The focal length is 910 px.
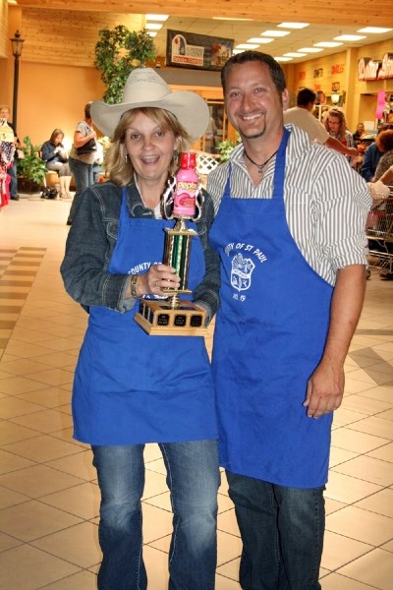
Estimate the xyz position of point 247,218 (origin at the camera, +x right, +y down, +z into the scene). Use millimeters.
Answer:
(133, -200, 2398)

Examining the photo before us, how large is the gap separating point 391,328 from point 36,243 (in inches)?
207

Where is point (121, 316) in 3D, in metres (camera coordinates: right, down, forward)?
(-0.19, 0.05, 2.27)

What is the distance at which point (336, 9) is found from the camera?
1446 cm

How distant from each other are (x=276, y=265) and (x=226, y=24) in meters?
19.7

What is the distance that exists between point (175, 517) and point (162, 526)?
1042 millimetres

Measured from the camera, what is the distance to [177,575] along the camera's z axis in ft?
7.55

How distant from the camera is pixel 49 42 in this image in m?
20.2

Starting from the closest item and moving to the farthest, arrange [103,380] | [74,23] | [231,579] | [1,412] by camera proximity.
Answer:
[103,380] → [231,579] → [1,412] → [74,23]

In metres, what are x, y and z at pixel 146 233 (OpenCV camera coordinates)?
(-0.12, -0.15, 2.29)

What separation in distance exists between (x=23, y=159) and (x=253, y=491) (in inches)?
646

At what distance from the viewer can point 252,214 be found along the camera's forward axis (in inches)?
94.2

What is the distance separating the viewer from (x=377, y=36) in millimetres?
22156

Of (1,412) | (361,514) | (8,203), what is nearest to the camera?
(361,514)

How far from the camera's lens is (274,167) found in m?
2.42

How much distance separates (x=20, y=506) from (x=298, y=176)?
1.78 metres

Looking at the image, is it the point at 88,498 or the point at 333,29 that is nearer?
the point at 88,498

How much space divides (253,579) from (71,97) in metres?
19.0

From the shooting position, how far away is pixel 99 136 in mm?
19344

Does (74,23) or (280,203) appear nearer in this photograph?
(280,203)

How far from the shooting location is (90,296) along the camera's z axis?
7.32 ft

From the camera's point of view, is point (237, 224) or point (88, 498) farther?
point (88, 498)

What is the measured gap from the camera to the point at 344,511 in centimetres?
354
